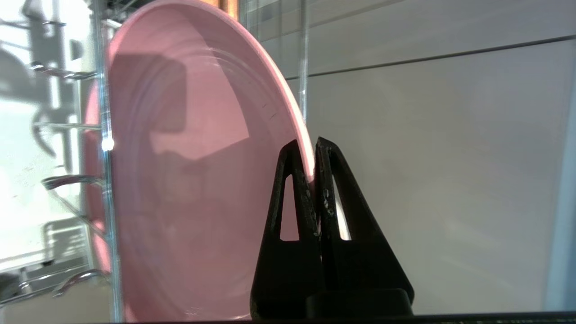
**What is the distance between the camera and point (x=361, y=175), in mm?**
Its depth is about 363mm.

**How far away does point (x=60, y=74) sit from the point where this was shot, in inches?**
I'd say 19.9in.

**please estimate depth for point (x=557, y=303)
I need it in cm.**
Around 25.4cm.

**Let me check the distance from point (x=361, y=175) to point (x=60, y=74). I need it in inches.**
That's roughly 21.1in.

